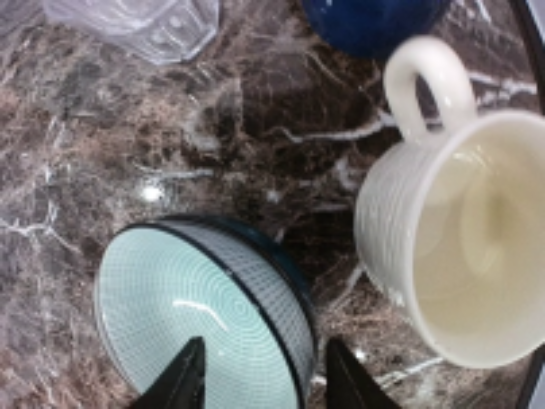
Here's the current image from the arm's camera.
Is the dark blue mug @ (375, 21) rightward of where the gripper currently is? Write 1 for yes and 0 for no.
1
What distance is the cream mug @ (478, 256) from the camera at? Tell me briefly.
Approximately 14.1 cm.
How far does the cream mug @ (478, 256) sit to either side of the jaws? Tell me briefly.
Around 12.7 cm to the right.
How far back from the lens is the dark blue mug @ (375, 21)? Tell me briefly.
Depth: 10.6 cm.
